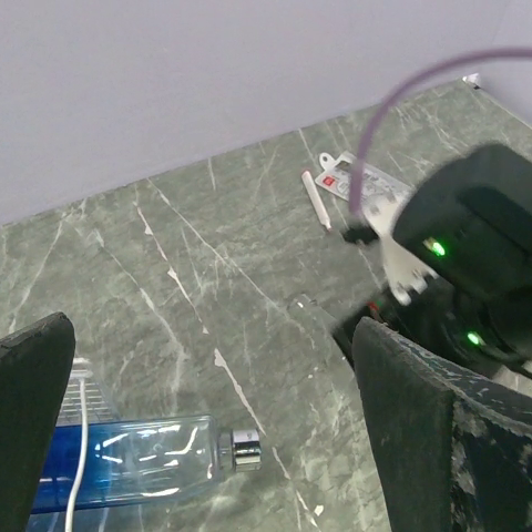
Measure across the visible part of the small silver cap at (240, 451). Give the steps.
Physical size ≈ 3.0 cm
Edges: (239, 430), (242, 470)
Size in the image = √((242 - 239)² + (470 - 430)²) = 40 px
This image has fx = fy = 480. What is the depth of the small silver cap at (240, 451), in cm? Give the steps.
Depth = focal length × physical size / size in the image = 480 × 3.0 / 40 = 36.0 cm
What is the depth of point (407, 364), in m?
0.11
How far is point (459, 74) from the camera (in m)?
0.81
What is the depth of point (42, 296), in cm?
52.6
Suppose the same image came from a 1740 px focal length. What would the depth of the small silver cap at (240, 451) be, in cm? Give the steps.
Depth = focal length × physical size / size in the image = 1740 × 3.0 / 40 = 130.5 cm
